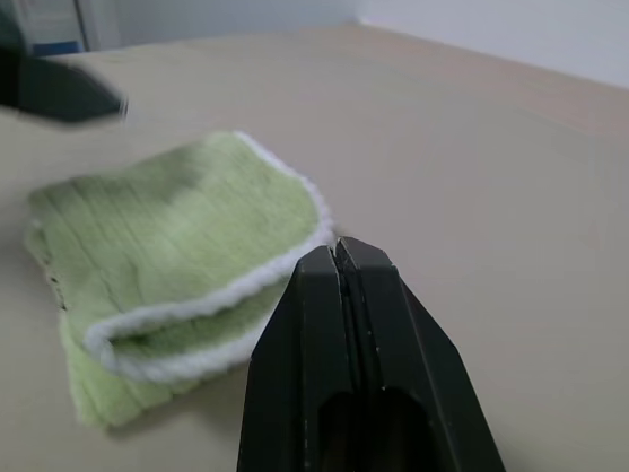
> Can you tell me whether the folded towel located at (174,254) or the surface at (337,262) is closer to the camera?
The surface at (337,262)
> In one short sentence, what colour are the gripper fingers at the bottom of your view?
The gripper fingers are black.
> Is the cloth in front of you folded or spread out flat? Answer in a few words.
It is folded over.
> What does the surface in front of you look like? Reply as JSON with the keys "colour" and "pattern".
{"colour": "beige", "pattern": "plain"}
